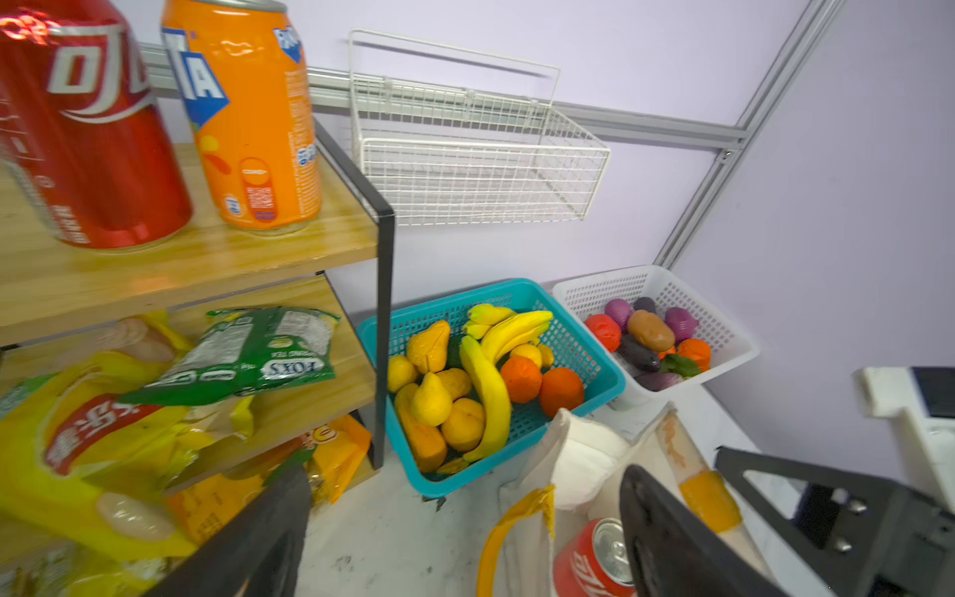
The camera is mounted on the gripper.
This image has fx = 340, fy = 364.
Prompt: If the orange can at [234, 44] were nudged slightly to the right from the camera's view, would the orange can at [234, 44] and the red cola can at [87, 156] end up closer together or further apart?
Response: further apart

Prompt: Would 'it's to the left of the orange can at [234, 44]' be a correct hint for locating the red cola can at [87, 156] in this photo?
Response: yes

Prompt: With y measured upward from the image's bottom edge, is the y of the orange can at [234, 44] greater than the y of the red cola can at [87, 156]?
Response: yes

